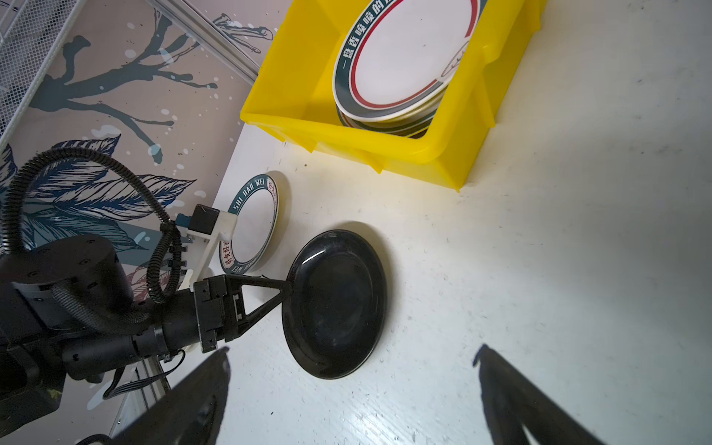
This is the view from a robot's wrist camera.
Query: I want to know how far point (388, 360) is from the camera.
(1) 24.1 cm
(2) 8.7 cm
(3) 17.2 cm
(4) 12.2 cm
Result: 1
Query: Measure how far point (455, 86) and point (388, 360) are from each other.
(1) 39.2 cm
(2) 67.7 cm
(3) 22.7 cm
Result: 3
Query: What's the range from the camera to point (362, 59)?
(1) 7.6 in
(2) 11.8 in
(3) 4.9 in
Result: 2
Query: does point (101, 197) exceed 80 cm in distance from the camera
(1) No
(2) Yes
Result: 1
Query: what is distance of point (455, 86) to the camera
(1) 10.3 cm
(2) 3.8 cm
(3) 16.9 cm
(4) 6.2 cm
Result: 3
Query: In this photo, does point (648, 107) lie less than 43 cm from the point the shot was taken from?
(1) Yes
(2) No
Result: 1
